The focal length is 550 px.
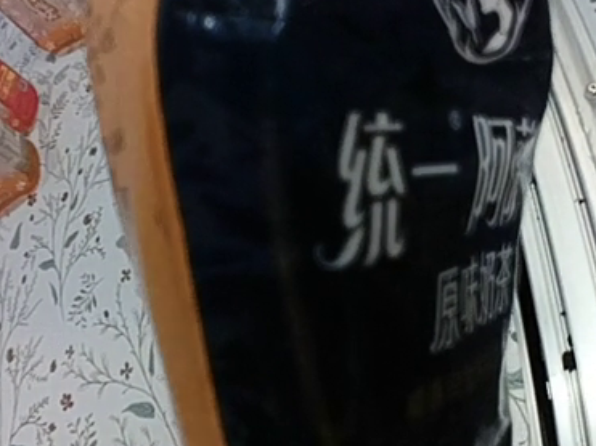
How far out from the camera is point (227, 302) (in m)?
0.05

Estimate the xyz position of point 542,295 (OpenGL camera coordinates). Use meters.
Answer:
(0.147, -0.046, -0.309)

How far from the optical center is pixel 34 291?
1.689 ft

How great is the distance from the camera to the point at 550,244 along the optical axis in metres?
0.32

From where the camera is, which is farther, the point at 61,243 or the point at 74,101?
the point at 74,101

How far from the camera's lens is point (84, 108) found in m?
0.58

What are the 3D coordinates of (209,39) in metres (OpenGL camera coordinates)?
(-0.007, 0.015, -0.043)

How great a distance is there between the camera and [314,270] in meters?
0.05

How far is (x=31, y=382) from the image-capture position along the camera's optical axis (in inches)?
18.77

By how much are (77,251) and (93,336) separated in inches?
3.55

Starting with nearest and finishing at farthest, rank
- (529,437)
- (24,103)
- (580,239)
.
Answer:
(529,437) < (580,239) < (24,103)

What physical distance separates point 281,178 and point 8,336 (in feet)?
1.87

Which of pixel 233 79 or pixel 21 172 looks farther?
pixel 21 172

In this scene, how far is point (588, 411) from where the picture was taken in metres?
0.27

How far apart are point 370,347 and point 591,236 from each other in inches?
12.16

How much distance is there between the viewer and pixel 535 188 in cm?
33.4

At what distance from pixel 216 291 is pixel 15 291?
1.872 feet

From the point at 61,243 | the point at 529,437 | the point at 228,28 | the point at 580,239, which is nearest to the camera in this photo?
the point at 228,28

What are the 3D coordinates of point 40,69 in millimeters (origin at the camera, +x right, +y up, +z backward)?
(-351, 198, -666)

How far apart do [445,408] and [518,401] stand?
0.906 ft

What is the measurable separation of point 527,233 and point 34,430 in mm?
458

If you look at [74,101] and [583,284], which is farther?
[74,101]

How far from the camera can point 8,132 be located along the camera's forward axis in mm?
523
